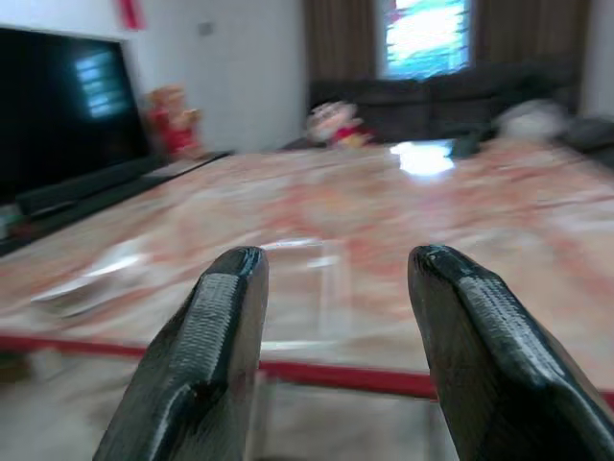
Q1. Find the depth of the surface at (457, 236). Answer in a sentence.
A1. Relative to the camera, the surface at (457, 236) sits at a depth of 46.0 cm.

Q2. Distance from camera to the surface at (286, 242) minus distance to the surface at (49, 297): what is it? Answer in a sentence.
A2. Behind the surface at (49, 297), at a greater camera distance, sits the surface at (286, 242), by 9.7 cm.

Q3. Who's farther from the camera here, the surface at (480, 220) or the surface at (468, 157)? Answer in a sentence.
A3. Of the surface at (480, 220) and the surface at (468, 157), the camera is farther from the surface at (468, 157).

